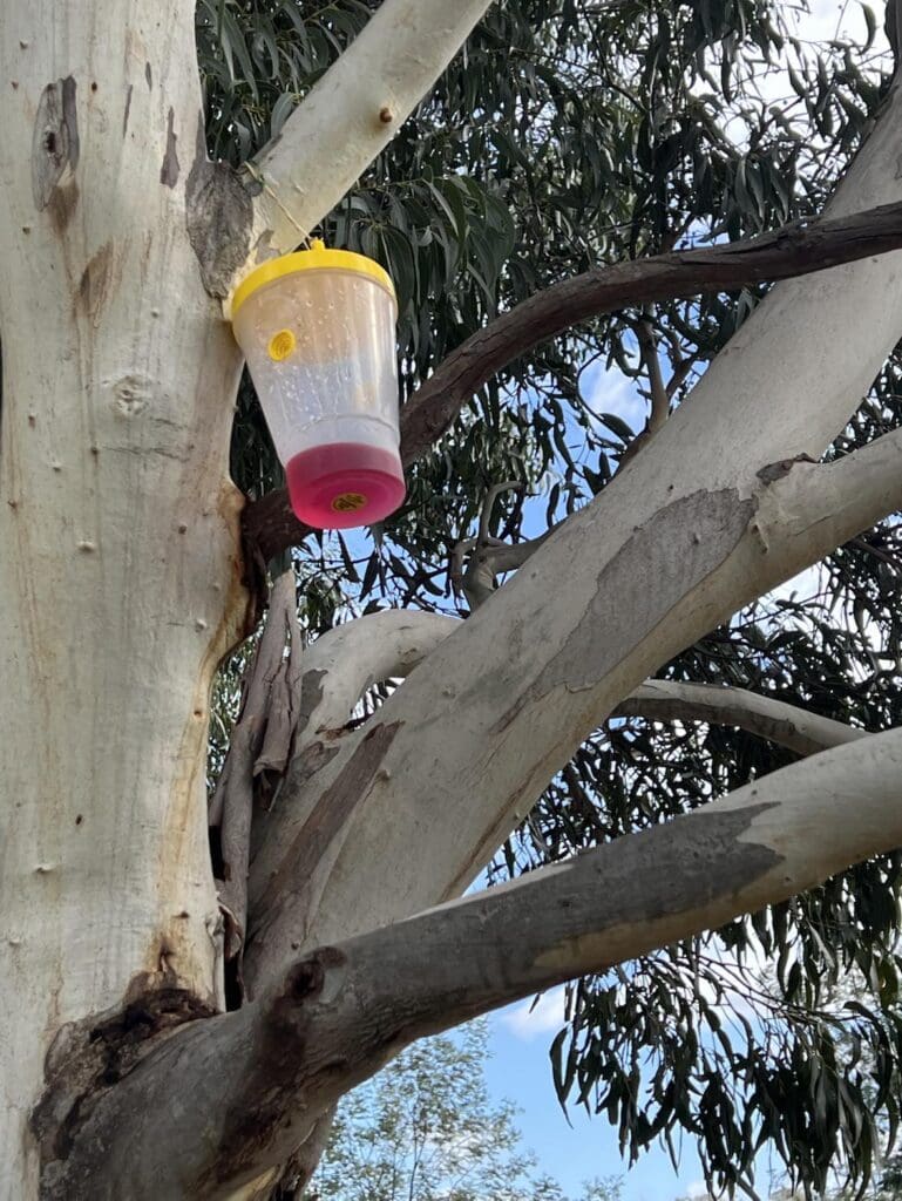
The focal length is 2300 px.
Quick check: the bark knot at pixel (54,141) wider than 0.075 feet?
[1] Yes [2] No
1
What is the depth value of the bark knot at pixel (54,141)?
[1] 6.0 feet [2] 1.1 feet [3] 2.0 feet [4] 3.4 feet
1
What's the biggest dimension of the bark knot at pixel (54,141)?
[1] 0.7 feet [2] 0.4 feet
2
What is the longest measurement of the clear plastic container at pixel (326,380)?
[1] 0.7 feet [2] 1.3 feet
1
Work out how far the clear plastic container at pixel (326,380) is from the camera's viewpoint.
[1] 16.0 feet [2] 5.5 feet [3] 3.2 feet [4] 9.4 feet
2
